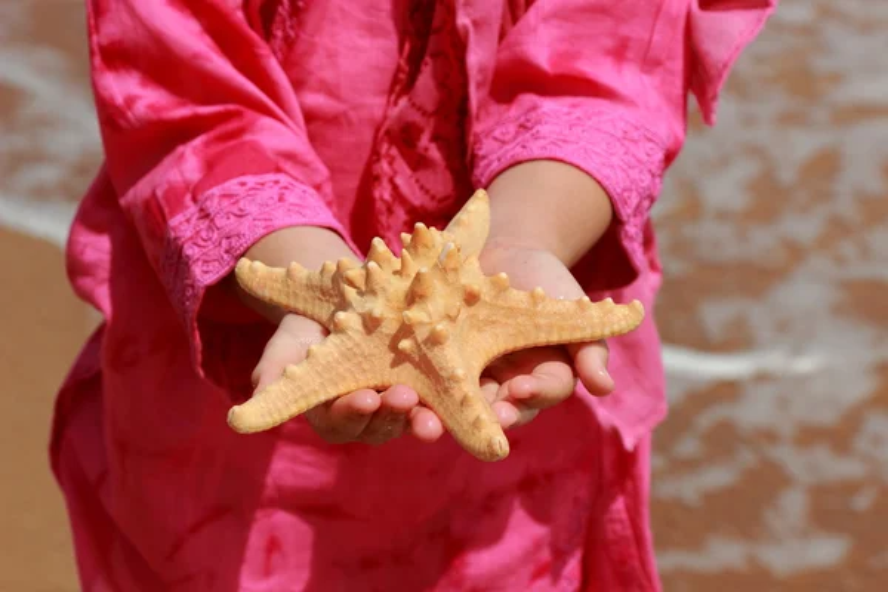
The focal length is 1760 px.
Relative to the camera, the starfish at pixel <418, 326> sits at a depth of 73.7 cm.
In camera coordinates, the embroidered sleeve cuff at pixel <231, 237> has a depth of 79.0 cm.
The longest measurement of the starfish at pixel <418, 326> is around 17.7 cm.
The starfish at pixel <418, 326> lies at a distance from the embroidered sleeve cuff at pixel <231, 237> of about 10.7 cm.
